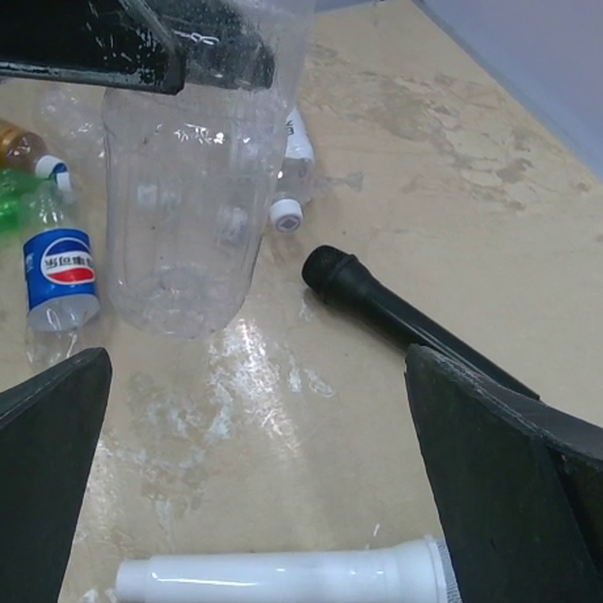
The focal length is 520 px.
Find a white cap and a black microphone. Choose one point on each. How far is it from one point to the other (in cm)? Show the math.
White cap: pixel (286, 210), depth ≈ 47.0 cm
Black microphone: pixel (336, 275), depth ≈ 43.5 cm
Offset in the image plane ≈ 7.3 cm
Depth offset = 47.0 - 43.5 = 3.5 cm
Distance = sqrt(offset in the image plane^2 + depth offset^2) = sqrt(7.3^2 + 3.5^2) = 8.1 cm
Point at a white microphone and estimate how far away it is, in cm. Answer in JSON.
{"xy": [412, 570], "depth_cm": 31.0}
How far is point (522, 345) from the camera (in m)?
0.439
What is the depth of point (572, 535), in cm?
7.1
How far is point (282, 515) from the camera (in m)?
0.371
